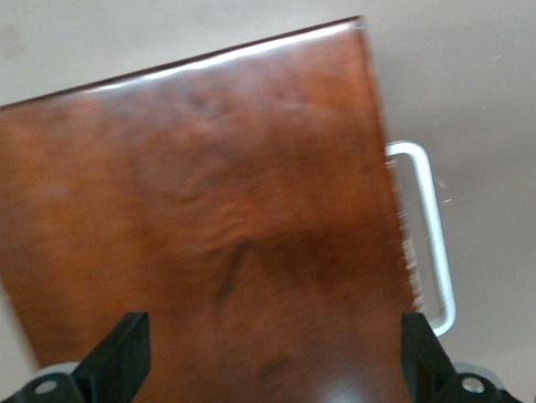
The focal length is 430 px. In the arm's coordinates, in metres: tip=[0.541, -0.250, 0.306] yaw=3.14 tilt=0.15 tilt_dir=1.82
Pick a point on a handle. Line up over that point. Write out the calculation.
Handle: at (426, 177)
Spot straight below the gripper: (279, 222)
Error right in the picture ≈ 0.160 m
Error up in the picture ≈ -0.035 m (measured parallel to the ground, though from here the point appears above the landing spot)
Picture right, in the arm's axes = (cos(yaw), sin(yaw)) = (cos(3.14), sin(3.14)) = (-1.000, 0.002)
Picture up, in the arm's axes = (-sin(yaw), cos(yaw)) = (-0.002, -1.000)
Move = error right × picture right + error up × picture up = 0.160 × (-1.000, 0.002) + (-0.035) × (-0.002, -1.000) = (-0.160, 0.035) m
New position = tip + move = (0.541, -0.250) + (-0.160, 0.035) = (0.381, -0.215) m
Length of the move = √((-0.160)² + 0.035²) = 0.164 m
Lined up to begin with (within 0.02 m)? 0.164 ≥ 0.02, so no
